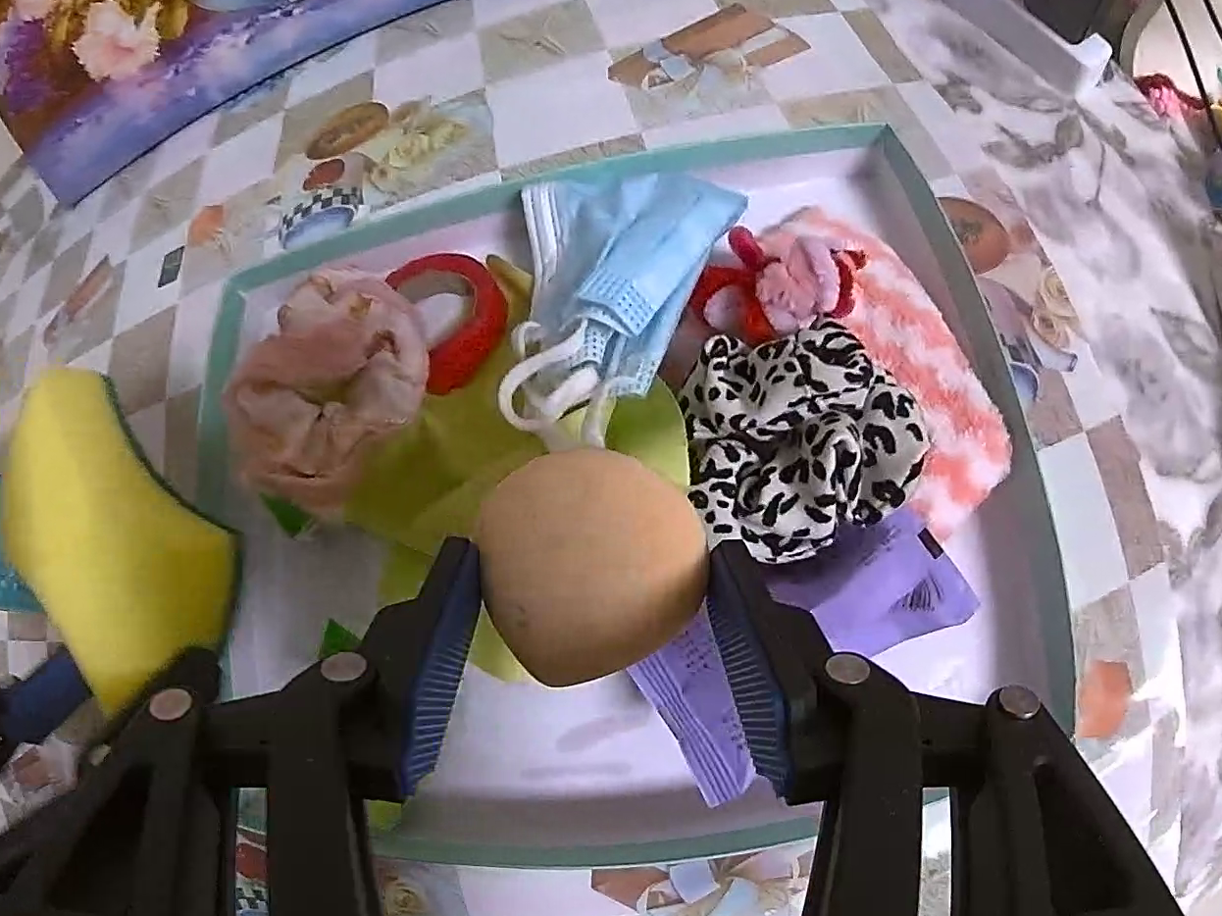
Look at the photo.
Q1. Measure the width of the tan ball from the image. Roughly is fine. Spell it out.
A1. Forty-six millimetres

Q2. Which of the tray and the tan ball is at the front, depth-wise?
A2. The tan ball

